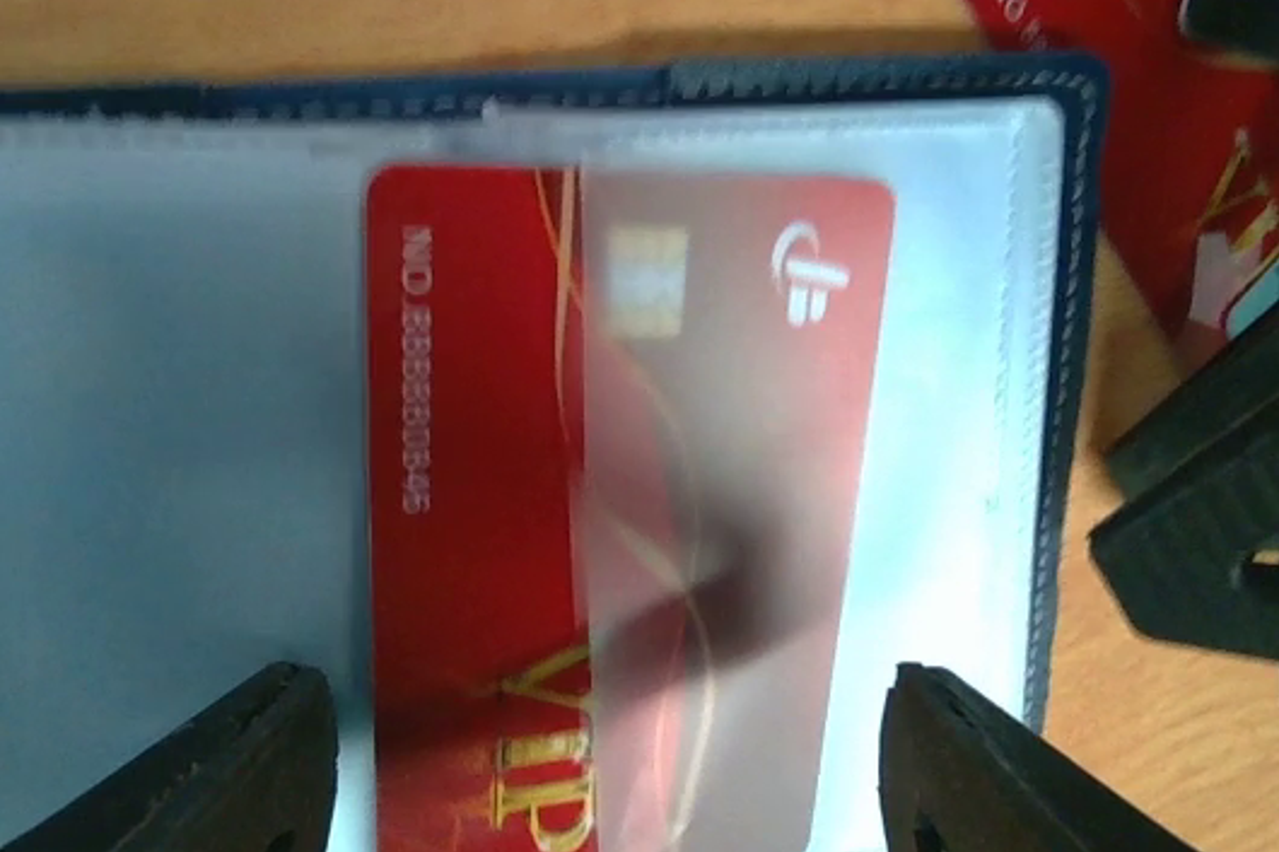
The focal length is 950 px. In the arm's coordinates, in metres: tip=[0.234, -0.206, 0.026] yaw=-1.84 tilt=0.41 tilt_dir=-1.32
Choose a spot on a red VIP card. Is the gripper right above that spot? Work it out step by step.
Red VIP card: at (621, 365)
Going straight down, the gripper lands at: (555, 634)
Offset right in the image ≈ 0.008 m
Offset up in the image ≈ 0.032 m
Image right, in the arm's axes = (cos(yaw), sin(yaw)) = (cos(-1.84), sin(-1.84)) = (-0.266, -0.964)
Image up, in the arm's axes = (-sin(yaw), cos(yaw)) = (0.964, -0.266)
Move = offset right · image right + offset up · image up = 0.008 · (-0.266, -0.964) + 0.032 · (0.964, -0.266) = (0.029, -0.016) m
Target = tip + move = (0.234, -0.206) + (0.029, -0.016) = (0.263, -0.222) m
Distance to move = √(0.029² + (-0.016)²) = 0.033 m
Lined up (within 0.02 m)? 0.033 ≥ 0.02, so no
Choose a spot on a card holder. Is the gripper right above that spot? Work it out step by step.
Card holder: at (102, 314)
Going straight down, the gripper lands at: (555, 634)
Offset right in the image ≈ -0.044 m
Offset up in the image ≈ 0.040 m
Image right, in the arm's axes = (cos(yaw), sin(yaw)) = (cos(-1.84), sin(-1.84)) = (-0.266, -0.964)
Image up, in the arm's axes = (-sin(yaw), cos(yaw)) = (0.964, -0.266)
Move = offset right · image right + offset up · image up = -0.044 · (-0.266, -0.964) + 0.040 · (0.964, -0.266) = (0.050, 0.032) m
Target = tip + move = (0.234, -0.206) + (0.050, 0.032) = (0.284, -0.174) m
Distance to move = √(0.050² + 0.032²) = 0.059 m
Lined up (within 0.02 m)? 0.059 ≥ 0.02, so no
